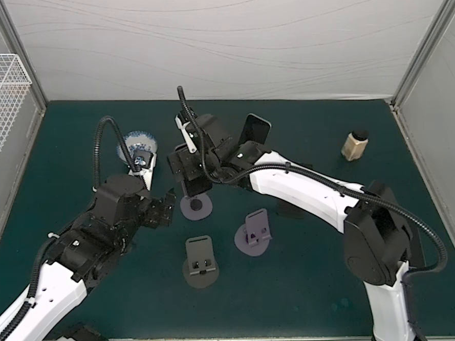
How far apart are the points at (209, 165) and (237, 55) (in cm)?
57.2
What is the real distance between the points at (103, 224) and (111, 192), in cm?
5.5
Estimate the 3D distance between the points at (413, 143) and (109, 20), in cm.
100.7
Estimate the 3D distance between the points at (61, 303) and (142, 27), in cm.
77.6
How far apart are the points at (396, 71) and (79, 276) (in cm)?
110.3
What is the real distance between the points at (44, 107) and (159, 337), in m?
0.82
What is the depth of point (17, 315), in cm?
45.8
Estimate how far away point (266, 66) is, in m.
1.17
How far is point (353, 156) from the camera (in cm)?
107.7
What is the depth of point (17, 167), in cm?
112.3
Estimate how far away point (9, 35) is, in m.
1.04
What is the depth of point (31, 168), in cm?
108.2
